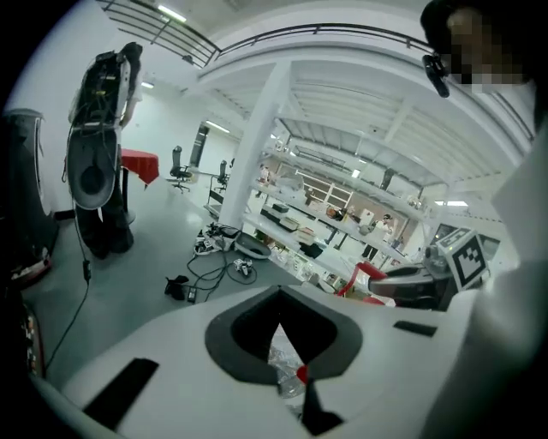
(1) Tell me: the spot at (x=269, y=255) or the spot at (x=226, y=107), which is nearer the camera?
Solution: The spot at (x=269, y=255), it seems.
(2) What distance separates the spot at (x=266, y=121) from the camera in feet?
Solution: Close to 4.0 ft.
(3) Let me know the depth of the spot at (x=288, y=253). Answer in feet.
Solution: Somewhere near 6.4 ft.
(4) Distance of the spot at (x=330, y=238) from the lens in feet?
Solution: Looks like 11.8 ft.
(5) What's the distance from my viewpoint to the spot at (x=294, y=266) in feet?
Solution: Its depth is about 5.7 ft.
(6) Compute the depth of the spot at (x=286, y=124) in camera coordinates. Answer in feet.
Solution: Approximately 4.6 ft.
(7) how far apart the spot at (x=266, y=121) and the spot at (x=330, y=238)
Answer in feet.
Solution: Best guess: 10.9 ft.
